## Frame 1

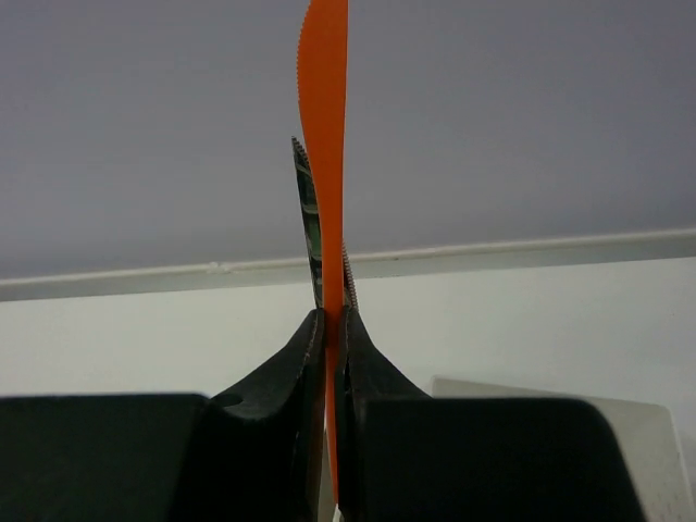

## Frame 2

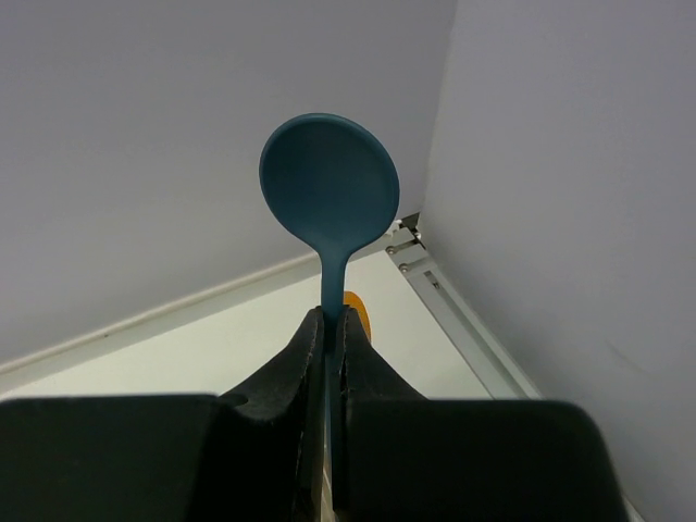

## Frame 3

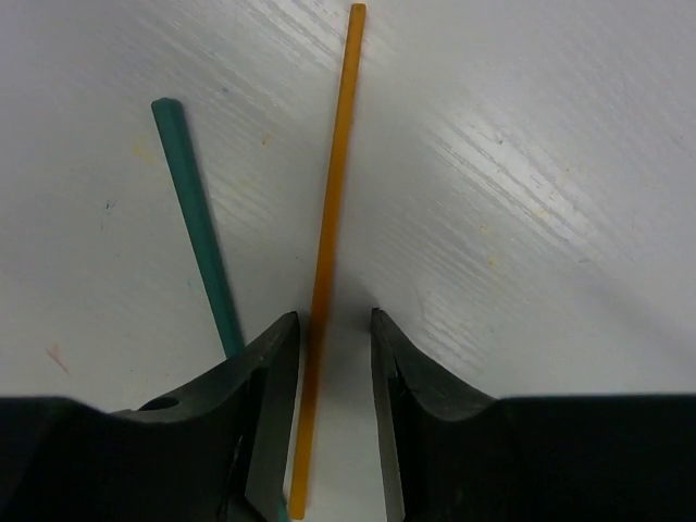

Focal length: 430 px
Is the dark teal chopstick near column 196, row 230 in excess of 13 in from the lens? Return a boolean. false
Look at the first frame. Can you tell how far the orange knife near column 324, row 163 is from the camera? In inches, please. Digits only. 5.1
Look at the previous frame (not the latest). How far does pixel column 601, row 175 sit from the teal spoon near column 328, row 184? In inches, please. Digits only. 8.7
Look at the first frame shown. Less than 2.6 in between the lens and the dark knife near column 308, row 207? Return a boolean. false
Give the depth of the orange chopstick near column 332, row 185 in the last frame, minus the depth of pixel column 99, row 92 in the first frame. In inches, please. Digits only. -6.8
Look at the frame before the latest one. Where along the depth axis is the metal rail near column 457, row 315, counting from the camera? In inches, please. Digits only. 17.3
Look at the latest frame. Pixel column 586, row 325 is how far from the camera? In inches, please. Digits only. 5.8
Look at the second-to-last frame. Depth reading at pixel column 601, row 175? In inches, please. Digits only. 10.7
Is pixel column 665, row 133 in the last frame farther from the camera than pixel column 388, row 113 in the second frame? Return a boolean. false
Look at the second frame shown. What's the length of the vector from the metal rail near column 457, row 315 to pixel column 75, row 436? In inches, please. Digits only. 17.0
